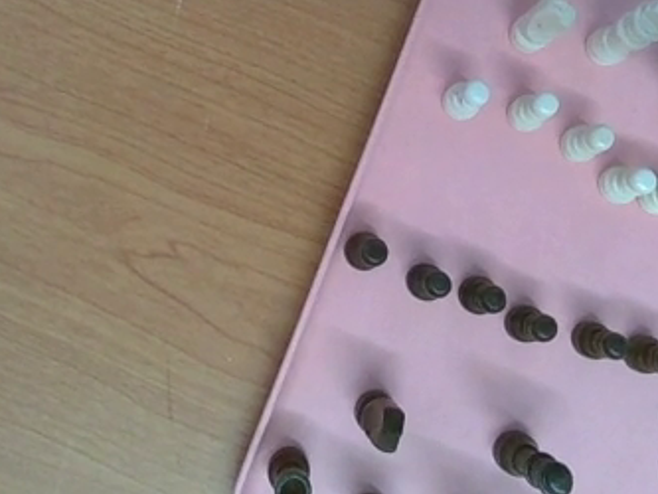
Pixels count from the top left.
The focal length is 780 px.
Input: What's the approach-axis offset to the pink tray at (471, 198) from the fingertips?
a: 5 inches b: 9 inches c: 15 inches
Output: b
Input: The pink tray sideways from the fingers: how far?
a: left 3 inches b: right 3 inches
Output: b
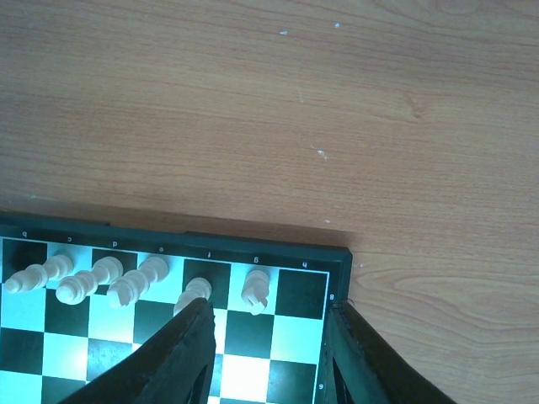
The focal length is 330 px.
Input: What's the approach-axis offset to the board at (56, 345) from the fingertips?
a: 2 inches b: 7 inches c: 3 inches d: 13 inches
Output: c
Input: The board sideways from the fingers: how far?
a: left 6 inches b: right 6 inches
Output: a
